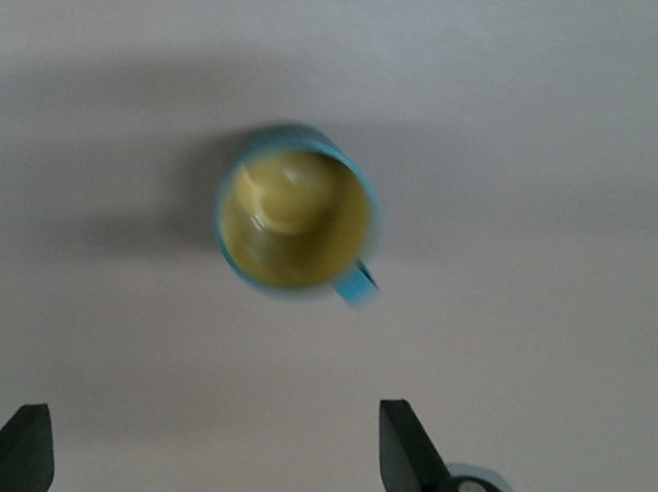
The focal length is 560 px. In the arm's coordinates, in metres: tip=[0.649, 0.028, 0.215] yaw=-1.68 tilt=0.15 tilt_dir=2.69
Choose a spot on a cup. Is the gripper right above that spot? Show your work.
Cup: at (295, 213)
Where the gripper would land: (249, 216)
Gap right in the picture ≈ 0.031 m
Gap up in the picture ≈ 0.001 m
Picture right, in the arm's axes = (cos(yaw), sin(yaw)) = (cos(-1.68), sin(-1.68)) = (-0.109, -0.994)
Picture up, in the arm's axes = (-sin(yaw), cos(yaw)) = (0.994, -0.109)
Move = gap right × picture right + gap up × picture up = 0.031 × (-0.109, -0.994) + 0.001 × (0.994, -0.109) = (-0.002, -0.031) m
Goal = tip + move = (0.649, 0.028) + (-0.002, -0.031) = (0.647, -0.003) m
Length of the move = √((-0.002)² + (-0.031)²) = 0.031 m
Lined up (within 0.02 m)? 0.031 ≥ 0.02, so no
